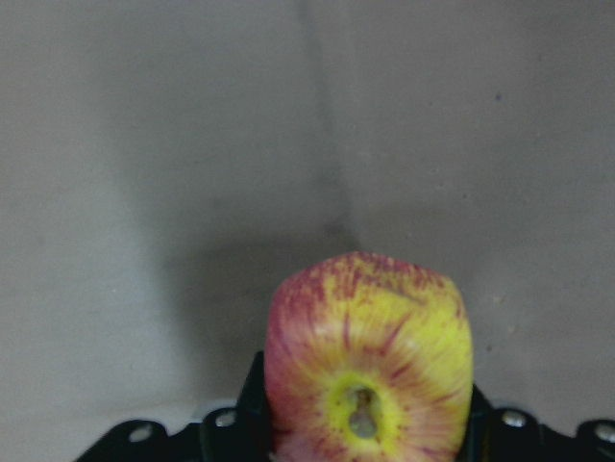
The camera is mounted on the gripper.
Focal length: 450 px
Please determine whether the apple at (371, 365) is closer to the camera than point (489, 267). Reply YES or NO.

YES.

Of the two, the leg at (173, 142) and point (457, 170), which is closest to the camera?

I can't see the leg here.

